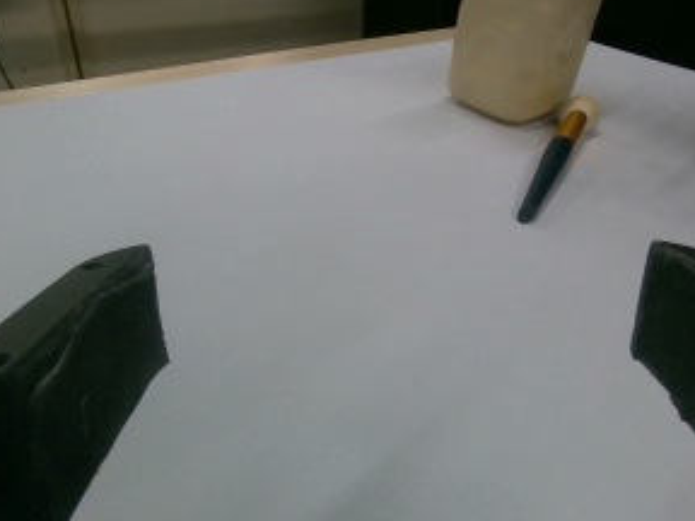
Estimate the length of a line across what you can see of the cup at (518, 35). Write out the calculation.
Actual span ~ 9.4 cm
Edge pixels: (458, 20), (582, 52)
Span in the image = sqrt((582 - 458)**2 + (52 - 20)**2) = 128 px
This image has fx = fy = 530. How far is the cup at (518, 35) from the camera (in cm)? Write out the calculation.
Depth = focal length * actual span / span in the image = 530 * 9.4 / 128 = 38.9 cm
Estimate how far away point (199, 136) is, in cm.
34.7
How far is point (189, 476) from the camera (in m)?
0.160
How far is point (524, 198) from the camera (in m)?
0.304
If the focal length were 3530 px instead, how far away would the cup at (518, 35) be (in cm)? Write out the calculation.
Depth = focal length * actual span / span in the image = 3530 * 9.4 / 128 = 259.2 cm
